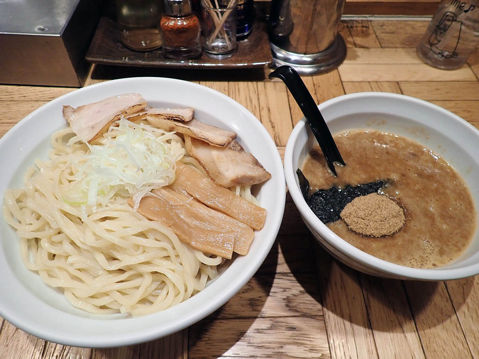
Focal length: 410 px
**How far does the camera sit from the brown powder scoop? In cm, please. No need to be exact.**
32 centimetres.

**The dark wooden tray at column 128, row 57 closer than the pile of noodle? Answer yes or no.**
No.

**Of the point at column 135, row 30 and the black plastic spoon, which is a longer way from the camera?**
The point at column 135, row 30.

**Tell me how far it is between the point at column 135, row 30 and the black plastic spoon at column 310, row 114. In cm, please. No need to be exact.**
31 centimetres.

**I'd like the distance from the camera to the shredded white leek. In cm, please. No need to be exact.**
34 centimetres.

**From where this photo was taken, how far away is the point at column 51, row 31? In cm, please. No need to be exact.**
47 centimetres.

